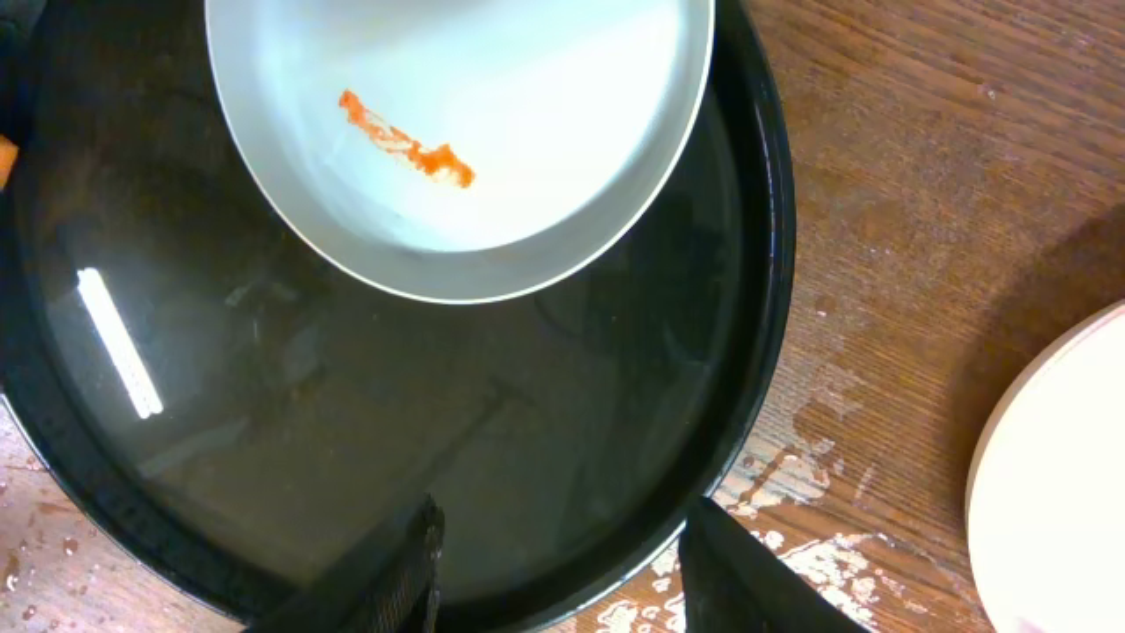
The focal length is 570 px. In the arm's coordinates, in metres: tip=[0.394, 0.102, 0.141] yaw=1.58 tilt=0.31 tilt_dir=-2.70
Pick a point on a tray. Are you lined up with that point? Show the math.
Tray: pixel (440, 459)
Where the gripper would land: (606, 348)
Gap right in the image ≈ -0.075 m
Gap up in the image ≈ -0.054 m
Image right, in the arm's axes = (cos(yaw), sin(yaw)) = (cos(1.58), sin(1.58)) = (-0.009, 1.000)
Image up, in the arm's axes = (-sin(yaw), cos(yaw)) = (-1.000, -0.009)
Move = gap right * image right + gap up * image up = -0.075 * (-0.009, 1.000) + (-0.054) * (-1.000, -0.009) = (0.055, -0.075) m
Target = tip + move = (0.394, 0.102) + (0.055, -0.075) = (0.449, 0.027) m
Distance to move = sqrt(0.055^2 + (-0.075)^2) = 0.093 m
Lined up (within 0.02 m)? 0.093 >= 0.02, so no
